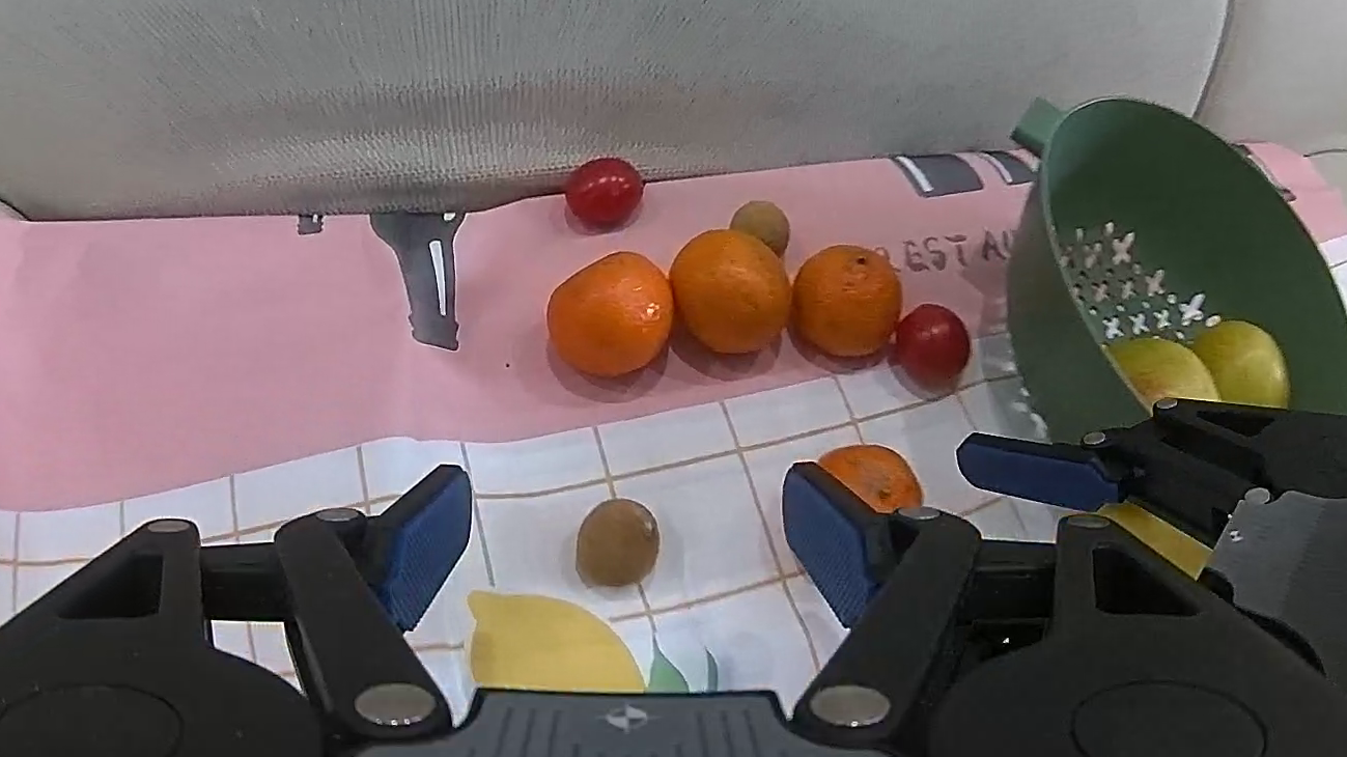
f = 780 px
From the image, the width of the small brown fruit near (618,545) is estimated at 0.026m.
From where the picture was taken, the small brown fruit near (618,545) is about 0.230m away.
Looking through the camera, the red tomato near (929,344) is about 0.285m away.
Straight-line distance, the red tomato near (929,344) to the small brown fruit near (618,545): 0.143m.
